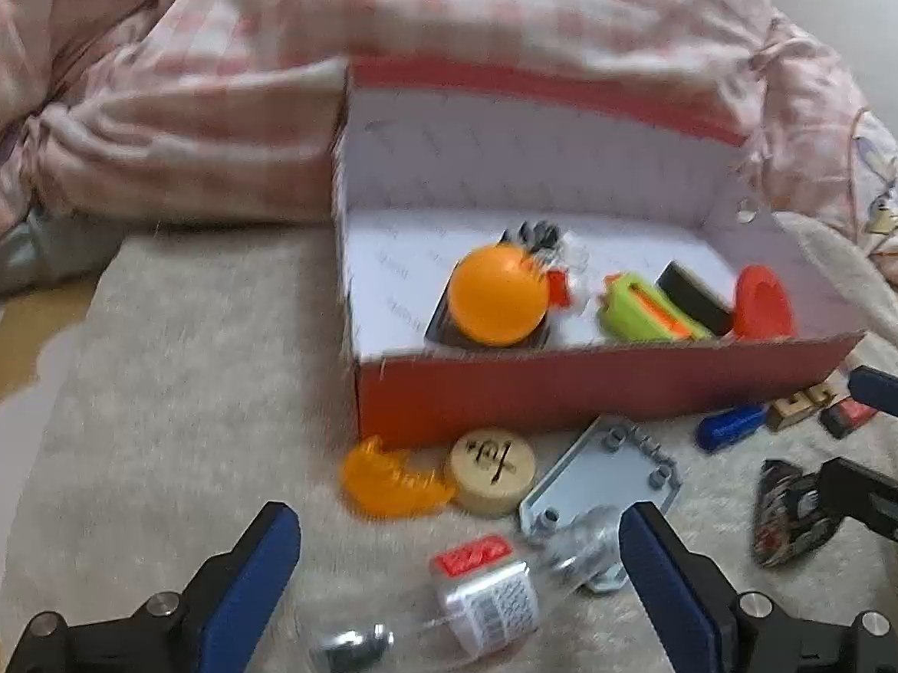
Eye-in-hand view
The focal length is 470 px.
Does the orange ball at (495, 288) have a width above 22 millimeters? Yes
Relative to the camera, is the orange ball at (495, 288) closer or farther than the red cardboard box at (449, 157)? Closer
If you start at the orange ball at (495, 288) and move toward the red cardboard box at (449, 157) in the picture, do you go down or up? Up
